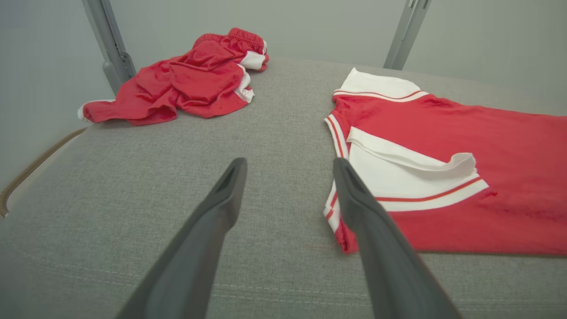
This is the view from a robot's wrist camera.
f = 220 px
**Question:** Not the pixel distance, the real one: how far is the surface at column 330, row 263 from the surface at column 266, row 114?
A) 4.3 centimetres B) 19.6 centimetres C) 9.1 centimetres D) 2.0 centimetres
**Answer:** B

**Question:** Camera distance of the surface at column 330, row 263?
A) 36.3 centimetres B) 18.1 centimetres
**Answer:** B

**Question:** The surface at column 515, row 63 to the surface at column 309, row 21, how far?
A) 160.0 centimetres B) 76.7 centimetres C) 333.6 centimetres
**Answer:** B

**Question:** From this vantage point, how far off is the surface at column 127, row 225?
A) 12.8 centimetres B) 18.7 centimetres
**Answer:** B

